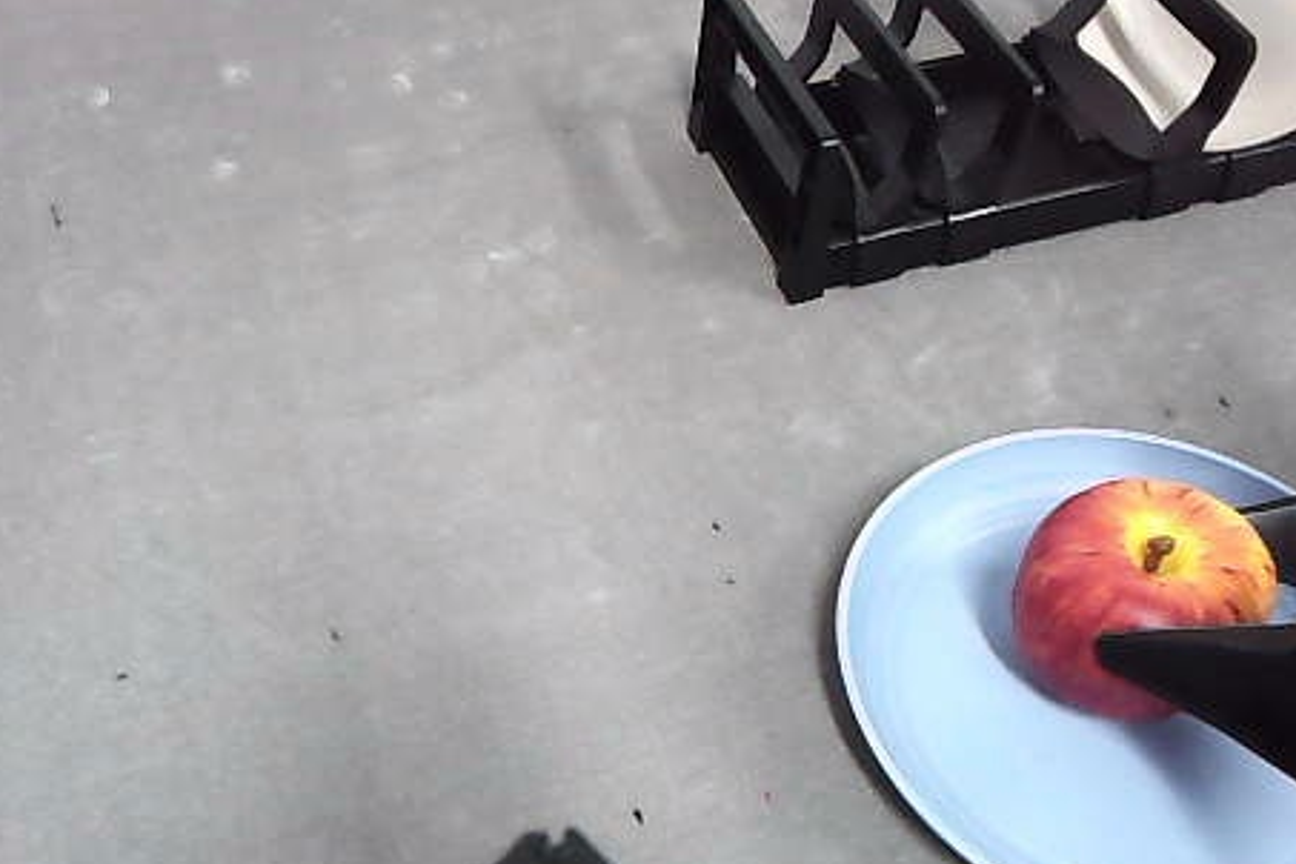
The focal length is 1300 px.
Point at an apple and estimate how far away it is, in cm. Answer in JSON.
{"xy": [1137, 553], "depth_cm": 39.2}
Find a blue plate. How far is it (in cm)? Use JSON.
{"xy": [1154, 836], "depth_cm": 40.3}
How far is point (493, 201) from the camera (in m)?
0.580
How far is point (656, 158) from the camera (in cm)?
59.8
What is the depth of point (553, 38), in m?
0.651
